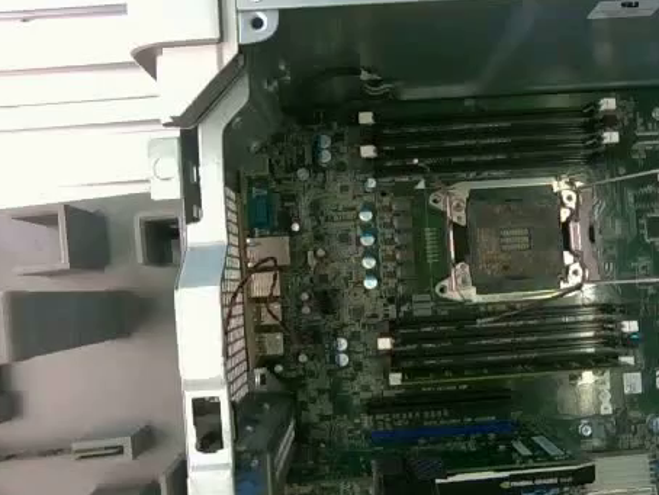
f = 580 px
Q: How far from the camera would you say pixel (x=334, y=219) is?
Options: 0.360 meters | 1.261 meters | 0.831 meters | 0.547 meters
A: 0.360 meters
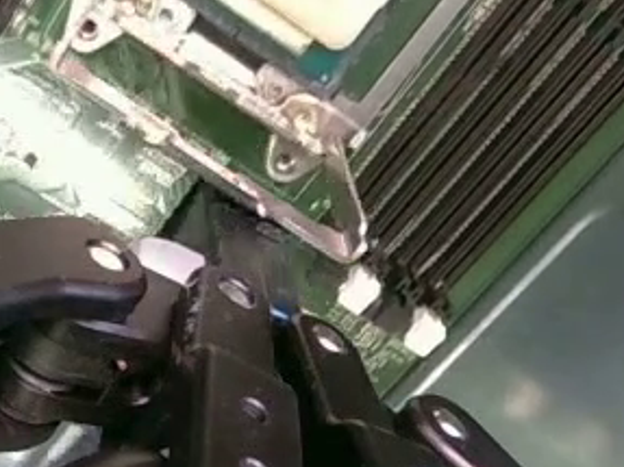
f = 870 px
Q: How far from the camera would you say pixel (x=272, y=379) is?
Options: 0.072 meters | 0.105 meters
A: 0.105 meters
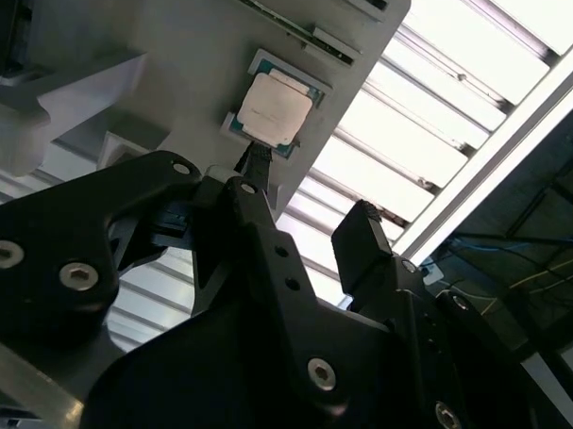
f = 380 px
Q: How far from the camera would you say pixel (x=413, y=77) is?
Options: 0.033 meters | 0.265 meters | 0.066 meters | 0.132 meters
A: 0.265 meters
